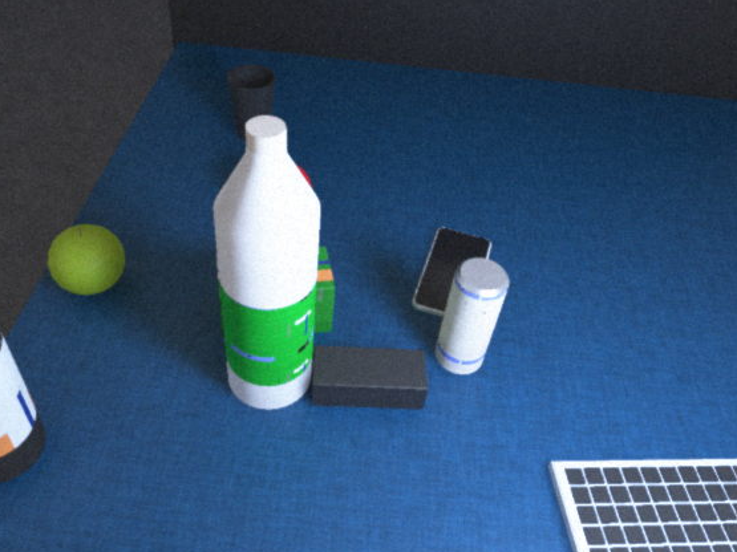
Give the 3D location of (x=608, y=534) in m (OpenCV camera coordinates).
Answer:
(0.214, 0.230, 0.610)

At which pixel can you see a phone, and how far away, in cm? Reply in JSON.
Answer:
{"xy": [444, 267], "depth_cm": 84.3}

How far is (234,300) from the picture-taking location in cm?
57.8

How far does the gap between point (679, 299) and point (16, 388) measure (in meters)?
0.753

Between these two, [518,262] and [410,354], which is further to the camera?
[518,262]

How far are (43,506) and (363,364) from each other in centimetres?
32.1

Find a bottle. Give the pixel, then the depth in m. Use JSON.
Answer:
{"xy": [267, 270], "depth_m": 0.540}

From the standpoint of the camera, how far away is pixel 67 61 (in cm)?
253.8

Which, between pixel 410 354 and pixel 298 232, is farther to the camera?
pixel 410 354

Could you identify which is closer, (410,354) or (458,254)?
(410,354)

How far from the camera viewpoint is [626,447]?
69.4 cm

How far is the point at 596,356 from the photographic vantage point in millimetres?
775

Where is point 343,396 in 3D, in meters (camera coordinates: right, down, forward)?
(-0.026, 0.122, 0.680)

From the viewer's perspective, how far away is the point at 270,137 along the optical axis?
484 millimetres

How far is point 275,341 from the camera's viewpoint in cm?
60.8

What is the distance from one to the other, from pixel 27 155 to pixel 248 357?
1.842 m

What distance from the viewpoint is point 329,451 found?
2.158 feet

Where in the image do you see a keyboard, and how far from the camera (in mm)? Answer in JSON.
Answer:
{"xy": [717, 531], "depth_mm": 622}

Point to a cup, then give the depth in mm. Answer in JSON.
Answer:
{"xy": [250, 97], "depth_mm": 943}

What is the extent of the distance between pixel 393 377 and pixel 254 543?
0.667 feet

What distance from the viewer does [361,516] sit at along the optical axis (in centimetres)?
61.5
